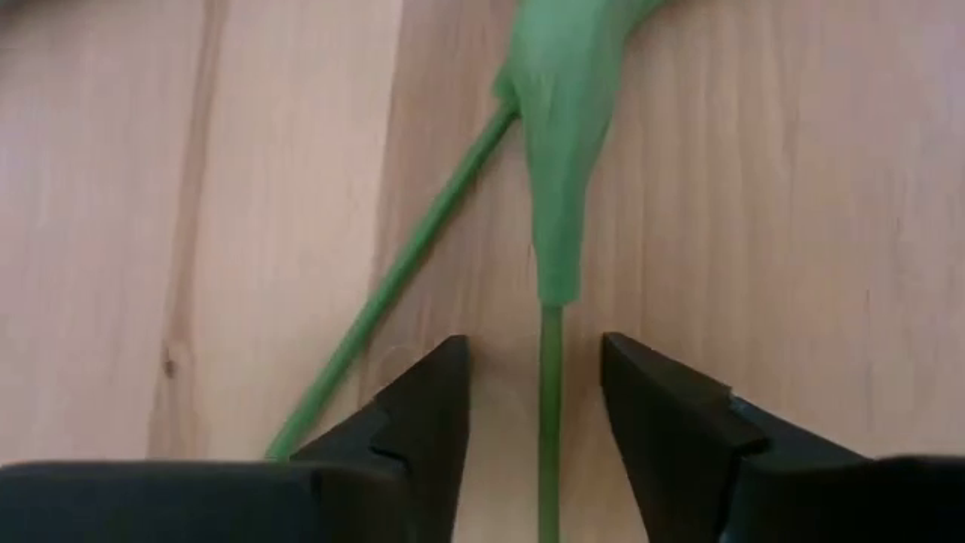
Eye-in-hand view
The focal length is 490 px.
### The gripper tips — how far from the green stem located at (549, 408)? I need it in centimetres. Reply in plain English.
The gap between the jaw tips and the green stem located at (549, 408) is about 1.5 centimetres.

